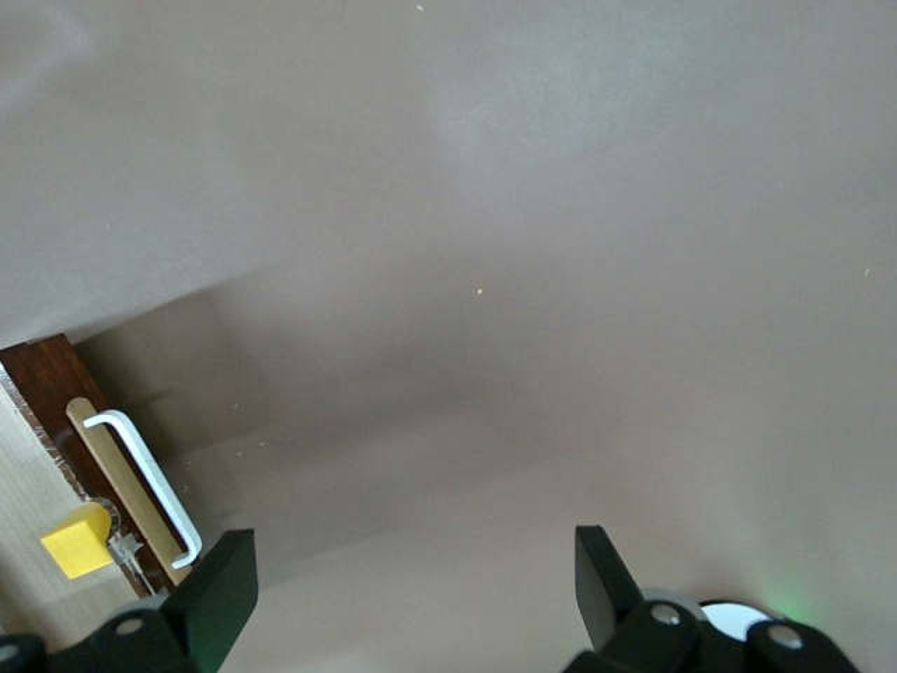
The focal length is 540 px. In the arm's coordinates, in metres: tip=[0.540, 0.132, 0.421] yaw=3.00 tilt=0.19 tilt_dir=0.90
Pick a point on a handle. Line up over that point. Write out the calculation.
Handle: pixel (110, 417)
Spot straight below the gripper: (475, 285)
Gap right in the image ~ -0.319 m
Gap up in the image ~ -0.094 m
Image right, in the arm's axes = (cos(yaw), sin(yaw)) = (cos(3.00), sin(3.00)) = (-0.990, 0.141)
Image up, in the arm's axes = (-sin(yaw), cos(yaw)) = (-0.141, -0.990)
Move = gap right * image right + gap up * image up = -0.319 * (-0.990, 0.141) + (-0.094) * (-0.141, -0.990) = (0.329, 0.048) m
Target = tip + move = (0.540, 0.132) + (0.329, 0.048) = (0.869, 0.180) m
Distance to move = sqrt(0.329**2 + 0.048**2) = 0.332 m
Already lined up (within 0.02 m)? 0.332 >= 0.02, so no
